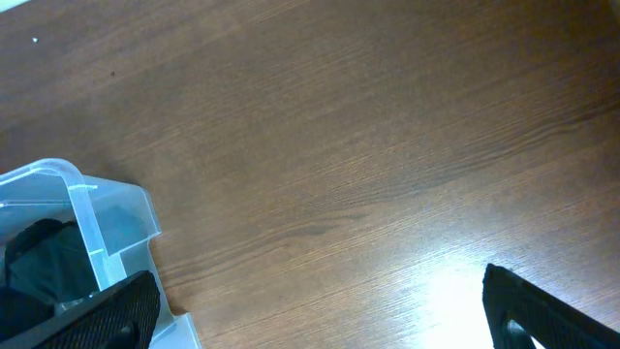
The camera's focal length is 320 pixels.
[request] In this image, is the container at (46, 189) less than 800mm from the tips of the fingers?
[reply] Yes.
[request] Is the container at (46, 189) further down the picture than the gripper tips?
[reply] No.
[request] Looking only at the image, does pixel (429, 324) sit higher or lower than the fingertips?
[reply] Lower.
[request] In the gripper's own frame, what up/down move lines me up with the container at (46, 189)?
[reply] Down 65mm.
